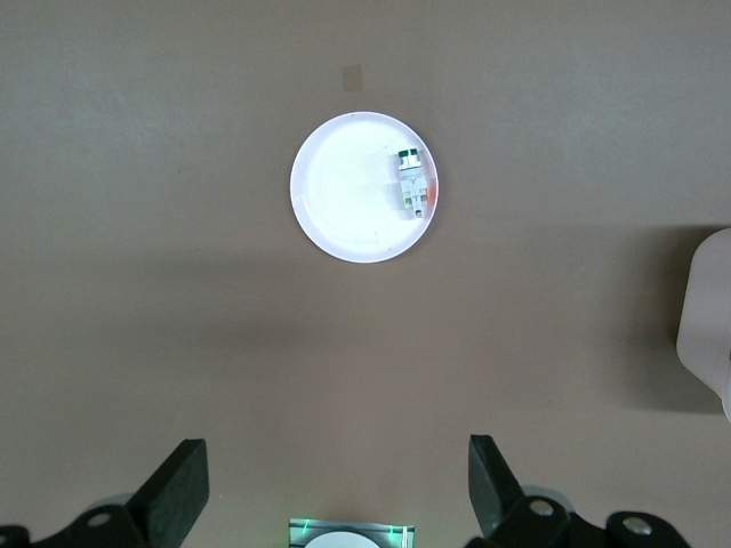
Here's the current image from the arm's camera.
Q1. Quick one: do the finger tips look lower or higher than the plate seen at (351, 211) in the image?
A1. Lower

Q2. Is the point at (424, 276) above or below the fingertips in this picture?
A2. Above

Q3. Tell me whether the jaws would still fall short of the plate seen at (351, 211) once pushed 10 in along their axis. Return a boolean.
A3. True

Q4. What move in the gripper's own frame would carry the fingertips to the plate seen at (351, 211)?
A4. 0.5 in left; 4.4 in up; 16.7 in forward

